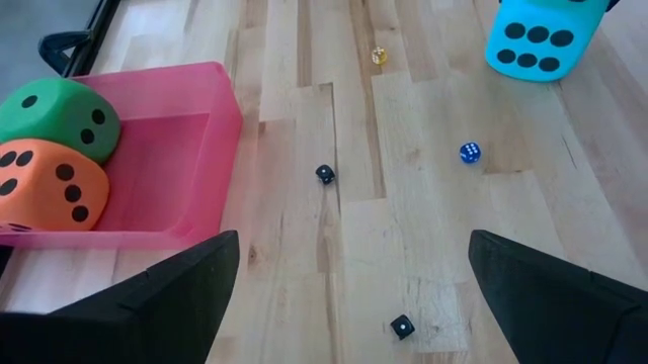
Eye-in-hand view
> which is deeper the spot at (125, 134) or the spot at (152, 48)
spot at (152, 48)
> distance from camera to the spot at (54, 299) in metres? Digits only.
0.317
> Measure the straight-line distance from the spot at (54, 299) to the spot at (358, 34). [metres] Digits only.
0.440
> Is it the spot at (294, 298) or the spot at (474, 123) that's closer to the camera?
spot at (294, 298)
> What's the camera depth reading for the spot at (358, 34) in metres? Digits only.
0.411
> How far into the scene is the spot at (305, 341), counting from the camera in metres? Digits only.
0.260
